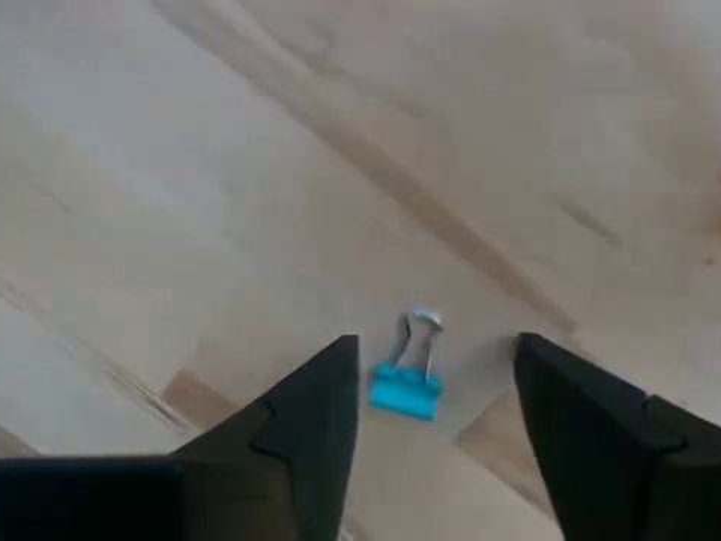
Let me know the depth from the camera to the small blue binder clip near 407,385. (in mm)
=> 116
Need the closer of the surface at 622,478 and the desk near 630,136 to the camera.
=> surface at 622,478
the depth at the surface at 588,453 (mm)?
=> 73
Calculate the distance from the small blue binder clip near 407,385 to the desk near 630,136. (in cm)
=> 7.2
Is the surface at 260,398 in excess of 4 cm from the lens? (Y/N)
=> Y
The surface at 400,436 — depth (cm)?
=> 12.6
